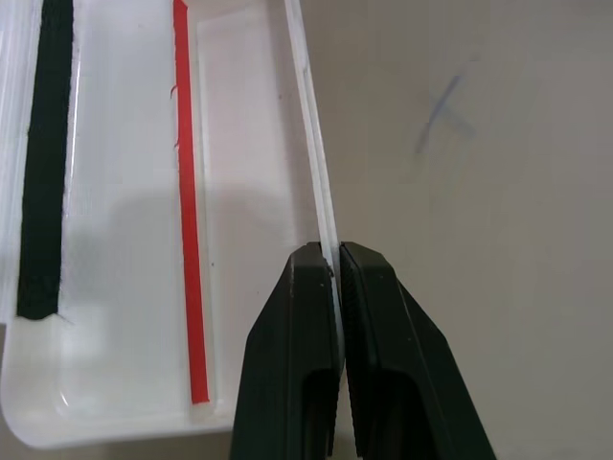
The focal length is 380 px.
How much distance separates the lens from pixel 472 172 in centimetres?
11.9

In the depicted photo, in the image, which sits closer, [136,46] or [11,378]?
[11,378]

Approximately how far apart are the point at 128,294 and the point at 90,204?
0.115 feet

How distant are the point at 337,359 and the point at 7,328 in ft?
0.37

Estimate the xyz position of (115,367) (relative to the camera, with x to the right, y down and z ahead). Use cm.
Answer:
(-5.9, 4.2, 11.5)

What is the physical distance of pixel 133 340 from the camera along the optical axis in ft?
0.38

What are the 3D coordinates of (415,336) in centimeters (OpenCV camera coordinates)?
(1.8, 1.8, 6.4)

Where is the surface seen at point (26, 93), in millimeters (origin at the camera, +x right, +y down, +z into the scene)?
(-103, -51, 136)

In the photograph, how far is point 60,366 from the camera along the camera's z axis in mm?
117

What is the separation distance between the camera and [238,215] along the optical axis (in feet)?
0.41

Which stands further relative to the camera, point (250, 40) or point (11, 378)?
point (250, 40)

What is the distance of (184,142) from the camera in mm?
135

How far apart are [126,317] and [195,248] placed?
30mm

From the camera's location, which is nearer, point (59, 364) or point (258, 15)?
point (59, 364)

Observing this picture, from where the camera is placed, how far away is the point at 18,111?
0.13 m

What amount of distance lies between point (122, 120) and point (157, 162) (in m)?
0.02

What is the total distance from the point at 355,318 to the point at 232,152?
8.4 cm

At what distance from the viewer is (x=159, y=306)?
0.12m

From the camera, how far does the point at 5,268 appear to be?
11.8 centimetres

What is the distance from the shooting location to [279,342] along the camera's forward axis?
0.06 metres

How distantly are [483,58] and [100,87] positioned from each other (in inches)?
5.53
